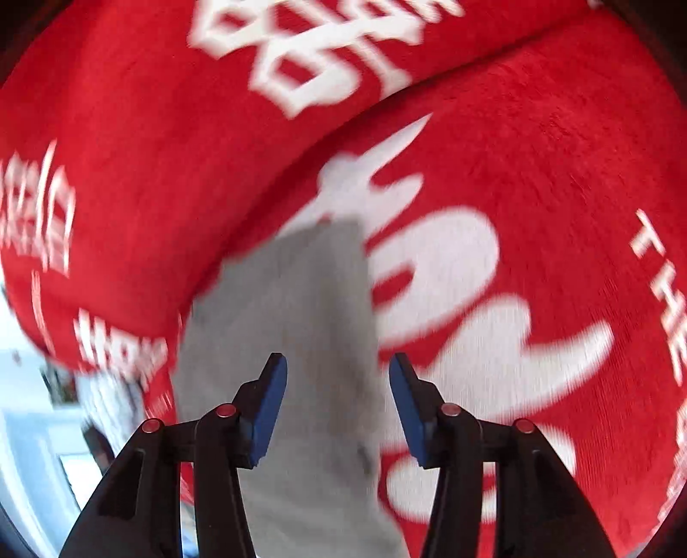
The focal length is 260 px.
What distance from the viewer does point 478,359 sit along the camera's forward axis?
105 millimetres

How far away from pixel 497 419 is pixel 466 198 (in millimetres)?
110

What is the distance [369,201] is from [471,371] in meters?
0.117

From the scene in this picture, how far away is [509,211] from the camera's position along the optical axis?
0.347 ft

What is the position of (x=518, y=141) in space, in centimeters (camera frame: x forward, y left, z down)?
(10.4, -10.2, -8.5)

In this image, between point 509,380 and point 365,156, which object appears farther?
point 365,156

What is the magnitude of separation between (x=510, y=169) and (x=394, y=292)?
9.5cm

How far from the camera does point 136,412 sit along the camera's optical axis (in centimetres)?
65.7

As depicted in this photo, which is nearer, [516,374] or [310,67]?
[516,374]

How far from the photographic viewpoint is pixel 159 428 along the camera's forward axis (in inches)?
2.55

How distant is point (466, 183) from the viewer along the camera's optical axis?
0.122 metres

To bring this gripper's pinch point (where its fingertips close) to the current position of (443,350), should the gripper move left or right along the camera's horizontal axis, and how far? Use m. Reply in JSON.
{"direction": "right", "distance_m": 0.049}

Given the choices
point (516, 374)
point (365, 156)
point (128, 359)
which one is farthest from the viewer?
point (128, 359)

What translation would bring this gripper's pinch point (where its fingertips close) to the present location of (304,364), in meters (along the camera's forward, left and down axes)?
(0.045, 0.024, 0.013)

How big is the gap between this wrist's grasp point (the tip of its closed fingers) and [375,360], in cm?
2.2

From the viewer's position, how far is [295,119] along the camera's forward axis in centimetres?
17.6

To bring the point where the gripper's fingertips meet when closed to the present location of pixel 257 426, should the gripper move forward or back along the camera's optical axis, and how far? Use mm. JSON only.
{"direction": "back", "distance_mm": 53}

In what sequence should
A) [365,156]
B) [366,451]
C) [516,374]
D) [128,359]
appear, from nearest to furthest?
[516,374], [366,451], [365,156], [128,359]

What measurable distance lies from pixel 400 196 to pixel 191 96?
0.588 feet

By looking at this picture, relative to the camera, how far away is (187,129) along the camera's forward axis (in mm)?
162

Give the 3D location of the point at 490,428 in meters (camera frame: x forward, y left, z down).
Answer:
(0.069, -0.051, 0.046)

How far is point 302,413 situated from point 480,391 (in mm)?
117

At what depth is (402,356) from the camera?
10.5cm

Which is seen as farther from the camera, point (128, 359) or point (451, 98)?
point (128, 359)

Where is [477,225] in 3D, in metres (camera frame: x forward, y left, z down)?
(0.116, -0.070, -0.033)

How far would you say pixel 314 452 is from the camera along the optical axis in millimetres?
156

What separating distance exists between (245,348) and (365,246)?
14.3cm
